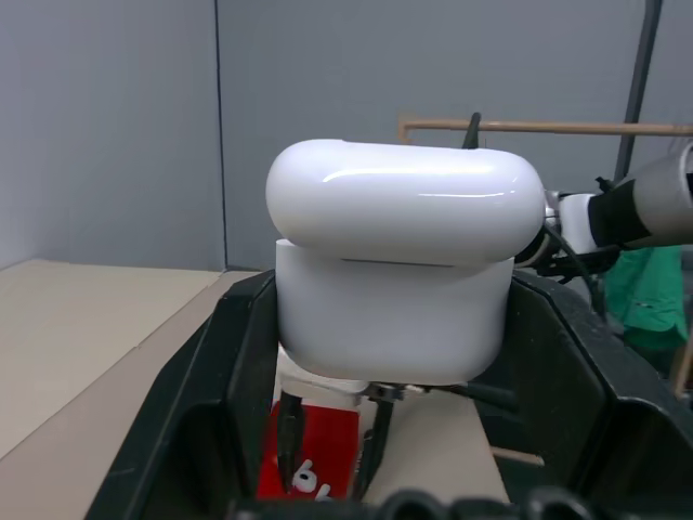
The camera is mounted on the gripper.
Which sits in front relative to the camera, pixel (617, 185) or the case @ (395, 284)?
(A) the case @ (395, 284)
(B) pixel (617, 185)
A
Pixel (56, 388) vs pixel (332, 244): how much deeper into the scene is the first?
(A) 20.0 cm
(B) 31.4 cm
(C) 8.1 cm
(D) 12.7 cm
B
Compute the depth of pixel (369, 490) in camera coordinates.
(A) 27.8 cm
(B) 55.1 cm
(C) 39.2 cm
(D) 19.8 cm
A
